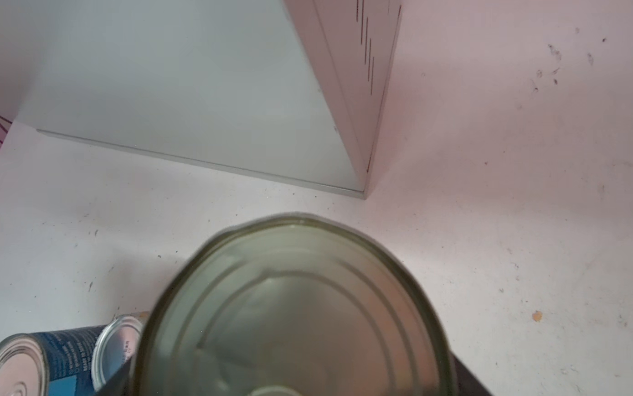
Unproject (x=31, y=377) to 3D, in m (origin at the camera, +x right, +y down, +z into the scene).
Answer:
(-0.228, 0.134, 0.239)

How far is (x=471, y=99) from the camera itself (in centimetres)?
31.0

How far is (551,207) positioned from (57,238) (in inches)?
22.78

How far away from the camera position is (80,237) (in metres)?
0.40

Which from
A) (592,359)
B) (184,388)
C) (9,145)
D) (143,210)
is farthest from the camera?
(9,145)

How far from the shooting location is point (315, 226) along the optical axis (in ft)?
0.26

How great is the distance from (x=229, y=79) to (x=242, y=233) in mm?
95

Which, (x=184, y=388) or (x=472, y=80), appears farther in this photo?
(x=472, y=80)

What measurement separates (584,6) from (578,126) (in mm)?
121

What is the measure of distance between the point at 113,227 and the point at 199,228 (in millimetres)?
134

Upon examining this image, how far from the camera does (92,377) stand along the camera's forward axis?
0.26 meters

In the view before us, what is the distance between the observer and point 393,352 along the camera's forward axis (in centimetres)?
7.4

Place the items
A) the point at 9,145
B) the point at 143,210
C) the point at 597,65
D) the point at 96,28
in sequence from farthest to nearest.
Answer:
1. the point at 9,145
2. the point at 143,210
3. the point at 597,65
4. the point at 96,28

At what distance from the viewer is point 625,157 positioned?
0.882 ft

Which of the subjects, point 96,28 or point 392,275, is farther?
point 96,28

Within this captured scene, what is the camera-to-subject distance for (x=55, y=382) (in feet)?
0.78

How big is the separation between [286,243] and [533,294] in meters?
0.26

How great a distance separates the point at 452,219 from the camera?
290mm

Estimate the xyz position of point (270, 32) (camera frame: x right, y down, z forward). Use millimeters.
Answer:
(-17, -56, 104)

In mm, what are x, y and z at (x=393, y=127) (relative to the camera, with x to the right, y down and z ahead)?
(79, -70, 323)

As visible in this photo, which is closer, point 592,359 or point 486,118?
point 592,359

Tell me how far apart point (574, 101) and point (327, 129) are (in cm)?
25.4

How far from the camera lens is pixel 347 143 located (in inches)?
7.87
